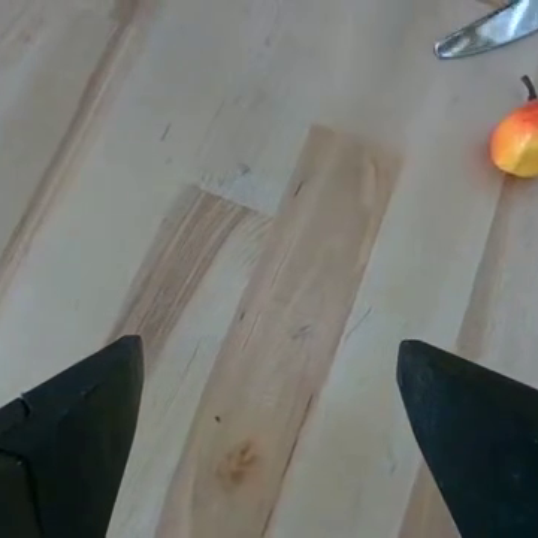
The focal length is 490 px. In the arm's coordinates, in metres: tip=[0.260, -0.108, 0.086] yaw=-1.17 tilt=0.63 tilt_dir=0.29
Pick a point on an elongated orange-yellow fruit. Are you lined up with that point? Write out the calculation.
Elongated orange-yellow fruit: at (534, 141)
Where the gripper would land if lowered straight down: (238, 380)
Error right in the picture ≈ 0.114 m
Error up in the picture ≈ 0.089 m
Picture right, in the arm's axes = (cos(yaw), sin(yaw)) = (cos(-1.17), sin(-1.17)) = (0.390, -0.921)
Picture up, in the arm's axes = (-sin(yaw), cos(yaw)) = (0.921, 0.390)
Move = error right × picture right + error up × picture up = 0.114 × (0.390, -0.921) + 0.089 × (0.921, 0.390) = (0.126, -0.070) m
Target = tip + move = (0.260, -0.108) + (0.126, -0.070) = (0.386, -0.178) m
Length of the move = √(0.126² + (-0.070)²) = 0.144 m
Lined up (within 0.02 m)? 0.144 ≥ 0.02, so no
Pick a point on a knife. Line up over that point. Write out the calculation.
Knife: at (508, 27)
Where the gripper would land if lowered straight down: (238, 380)
Error right in the picture ≈ 0.128 m
Error up in the picture ≈ 0.161 m
Picture right, in the arm's axes = (cos(yaw), sin(yaw)) = (cos(-1.17), sin(-1.17)) = (0.390, -0.921)
Picture up, in the arm's axes = (-sin(yaw), cos(yaw)) = (0.921, 0.390)
Move = error right × picture right + error up × picture up = 0.128 × (0.390, -0.921) + 0.161 × (0.921, 0.390) = (0.198, -0.055) m
Target = tip + move = (0.260, -0.108) + (0.198, -0.055) = (0.458, -0.163) m
Length of the move = √(0.198² + (-0.055)²) = 0.205 m
Lined up to begin with (within 0.02 m)? 0.205 ≥ 0.02, so no
